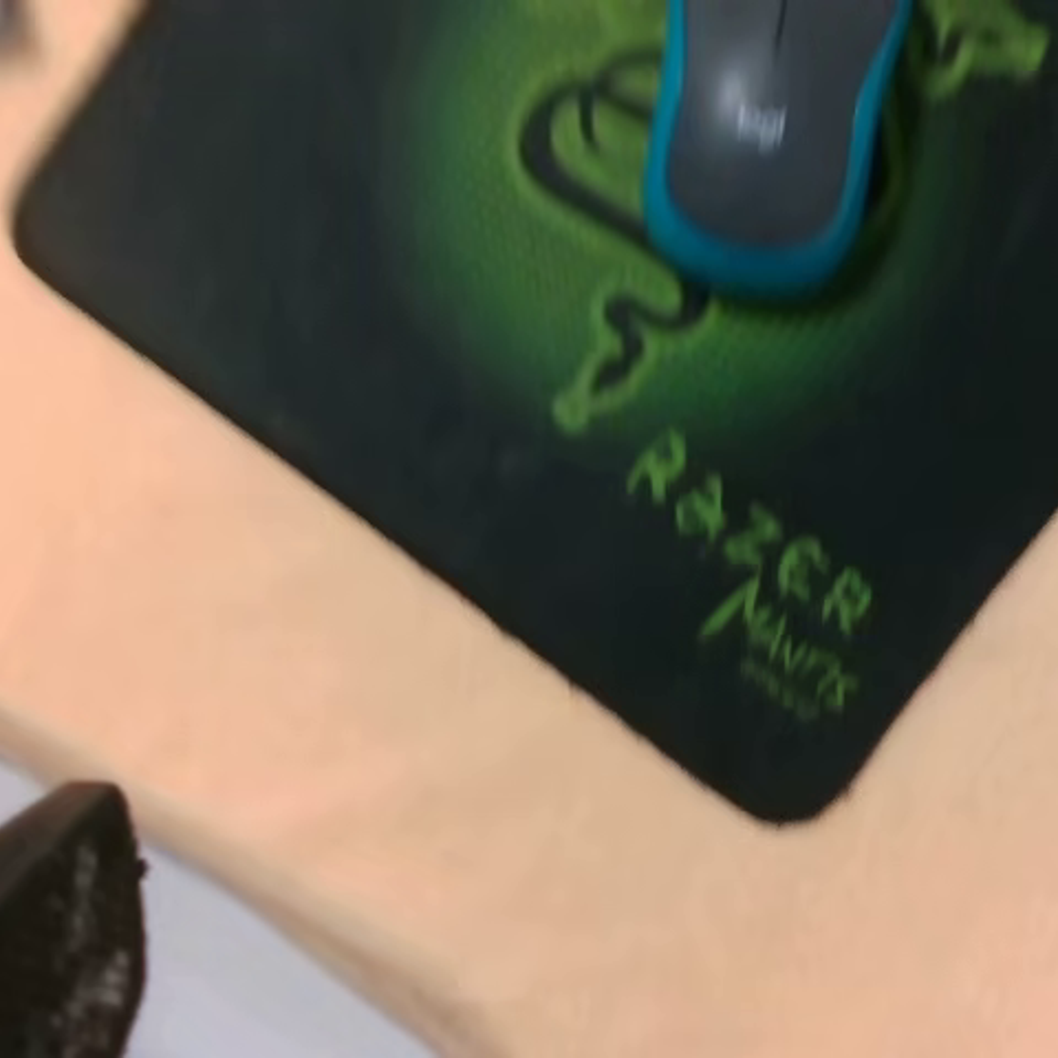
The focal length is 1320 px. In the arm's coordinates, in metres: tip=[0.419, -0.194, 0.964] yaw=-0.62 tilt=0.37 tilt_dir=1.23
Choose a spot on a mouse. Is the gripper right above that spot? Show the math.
Mouse: at (772, 87)
Spot straight below the gripper: (705, 624)
Offset right in the image ≈ 0.016 m
Offset up in the image ≈ 0.128 m
Image right, in the arm's axes = (cos(yaw), sin(yaw)) = (cos(-0.62), sin(-0.62)) = (0.814, -0.581)
Image up, in the arm's axes = (-sin(yaw), cos(yaw)) = (0.581, 0.814)
Move = offset right * image right + offset up * image up = 0.016 * (0.814, -0.581) + 0.128 * (0.581, 0.814) = (0.087, 0.095) m
Target = tip + move = (0.419, -0.194) + (0.087, 0.095) = (0.506, -0.099) m
Distance to move = sqrt(0.087^2 + 0.095^2) = 0.129 m
Lined up (within 0.02 m)? 0.129 >= 0.02, so no
